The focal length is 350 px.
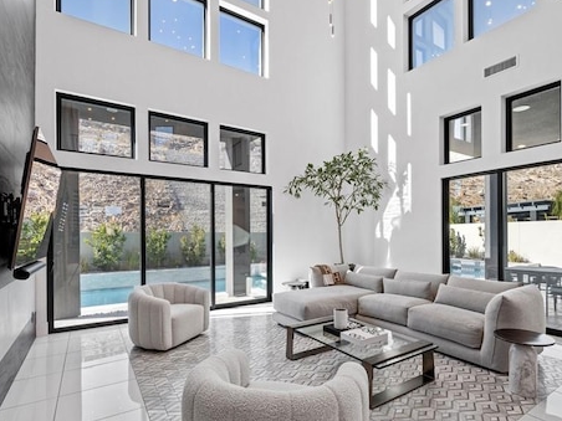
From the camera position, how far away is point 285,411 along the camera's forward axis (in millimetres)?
1466

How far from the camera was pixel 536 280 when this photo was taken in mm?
4616

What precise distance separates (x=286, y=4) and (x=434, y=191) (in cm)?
475

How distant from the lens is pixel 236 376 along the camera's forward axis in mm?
2067

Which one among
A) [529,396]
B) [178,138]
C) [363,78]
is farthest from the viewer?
[363,78]

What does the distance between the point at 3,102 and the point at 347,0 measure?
7298 mm

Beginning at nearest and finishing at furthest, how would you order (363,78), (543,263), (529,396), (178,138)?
(529,396), (543,263), (178,138), (363,78)

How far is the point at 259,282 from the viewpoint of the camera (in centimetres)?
674

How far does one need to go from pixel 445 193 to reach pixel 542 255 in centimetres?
176

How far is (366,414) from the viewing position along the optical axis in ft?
5.63

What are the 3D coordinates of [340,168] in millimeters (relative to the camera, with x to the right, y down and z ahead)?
(1164, -803, 6739)

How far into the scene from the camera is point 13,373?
131 inches

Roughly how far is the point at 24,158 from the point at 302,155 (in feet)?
15.2

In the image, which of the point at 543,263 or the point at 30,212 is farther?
the point at 543,263

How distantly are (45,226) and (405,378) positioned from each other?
369cm

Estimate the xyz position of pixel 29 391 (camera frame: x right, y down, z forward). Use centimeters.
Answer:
(-217, 159, 312)

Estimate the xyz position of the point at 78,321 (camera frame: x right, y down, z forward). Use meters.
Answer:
(-2.92, 1.62, 5.23)

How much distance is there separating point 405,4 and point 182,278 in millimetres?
6499

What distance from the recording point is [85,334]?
490 cm

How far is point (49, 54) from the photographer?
508 centimetres

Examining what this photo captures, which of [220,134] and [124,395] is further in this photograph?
[220,134]

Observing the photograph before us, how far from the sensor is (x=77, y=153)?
5.22 metres

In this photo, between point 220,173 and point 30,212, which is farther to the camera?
point 220,173
